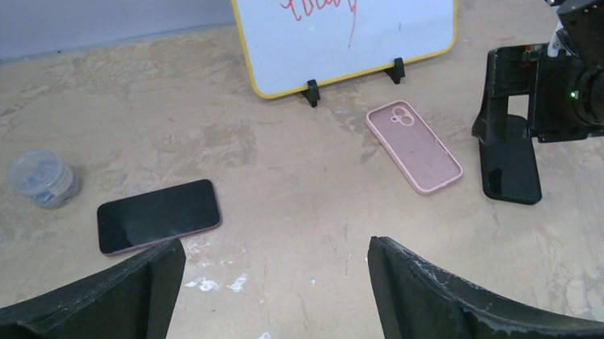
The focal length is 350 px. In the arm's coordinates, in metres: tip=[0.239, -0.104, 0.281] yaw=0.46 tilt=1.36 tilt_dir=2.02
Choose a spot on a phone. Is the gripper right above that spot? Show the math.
Phone: at (170, 213)
Where the gripper would land: (278, 333)
Gap right in the image ≈ -0.139 m
Gap up in the image ≈ 0.137 m
Image right, in the arm's axes = (cos(yaw), sin(yaw)) = (cos(0.46), sin(0.46)) = (0.896, 0.444)
Image up, in the arm's axes = (-sin(yaw), cos(yaw)) = (-0.444, 0.896)
Move = gap right × image right + gap up × image up = -0.139 × (0.896, 0.444) + 0.137 × (-0.444, 0.896) = (-0.185, 0.061) m
New position = tip + move = (0.239, -0.104) + (-0.185, 0.061) = (0.054, -0.043) m
Length of the move = √((-0.185)² + 0.061²) = 0.195 m
Lined up (within 0.02 m)? 0.195 ≥ 0.02, so no
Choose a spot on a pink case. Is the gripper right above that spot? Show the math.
Pink case: at (427, 163)
Where the gripper would land: (278, 333)
Gap right in the image ≈ 0.206 m
Gap up in the image ≈ 0.224 m
Image right, in the arm's axes = (cos(yaw), sin(yaw)) = (cos(0.46), sin(0.46)) = (0.896, 0.444)
Image up, in the arm's axes = (-sin(yaw), cos(yaw)) = (-0.444, 0.896)
Move = gap right × image right + gap up × image up = 0.206 × (0.896, 0.444) + 0.224 × (-0.444, 0.896) = (0.085, 0.292) m
New position = tip + move = (0.239, -0.104) + (0.085, 0.292) = (0.324, 0.188) m
Length of the move = √(0.085² + 0.292²) = 0.304 m
Lined up (within 0.02 m)? 0.304 ≥ 0.02, so no
